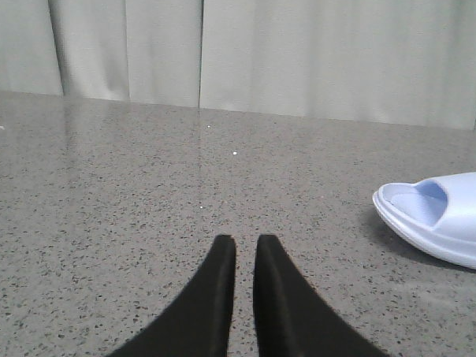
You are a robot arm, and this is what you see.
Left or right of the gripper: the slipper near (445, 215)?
right
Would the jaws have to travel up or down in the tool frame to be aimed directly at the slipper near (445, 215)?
down
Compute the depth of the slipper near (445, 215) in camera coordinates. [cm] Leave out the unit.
27.5
